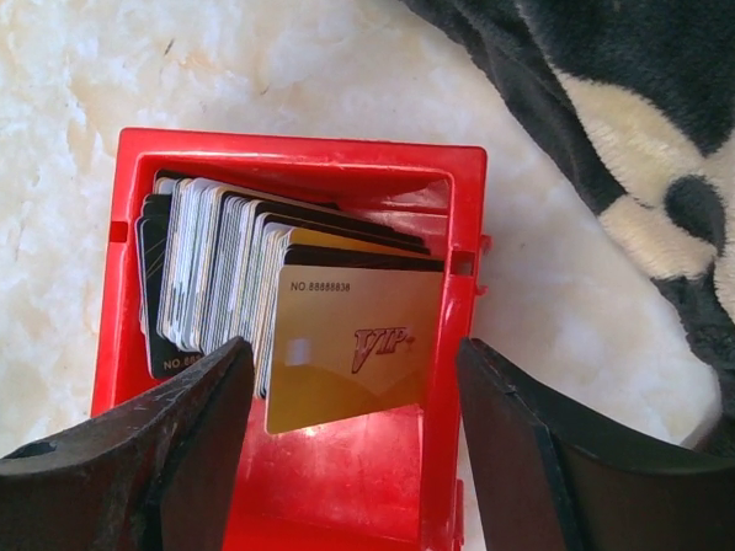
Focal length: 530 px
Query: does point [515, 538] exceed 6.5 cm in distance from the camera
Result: Yes
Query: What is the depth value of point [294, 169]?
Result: Around 16.7 cm
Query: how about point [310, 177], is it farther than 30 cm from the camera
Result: No
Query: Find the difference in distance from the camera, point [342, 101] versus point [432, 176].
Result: Around 8.4 cm
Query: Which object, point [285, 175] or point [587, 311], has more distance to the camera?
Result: Point [587, 311]
